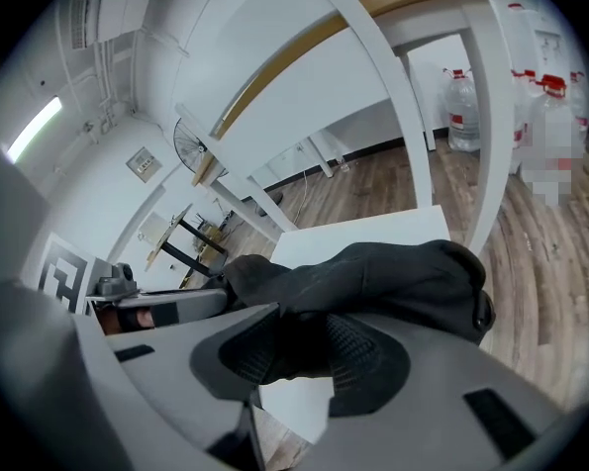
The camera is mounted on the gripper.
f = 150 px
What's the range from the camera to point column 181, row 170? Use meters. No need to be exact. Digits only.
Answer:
2.4
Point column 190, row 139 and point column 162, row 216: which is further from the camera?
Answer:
point column 162, row 216
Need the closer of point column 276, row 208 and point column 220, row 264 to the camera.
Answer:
point column 276, row 208
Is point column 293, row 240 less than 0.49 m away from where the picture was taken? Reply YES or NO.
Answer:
YES
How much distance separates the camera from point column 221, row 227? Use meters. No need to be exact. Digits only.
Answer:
3.1
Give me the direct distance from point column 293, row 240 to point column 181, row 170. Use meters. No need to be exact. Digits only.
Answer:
3.3
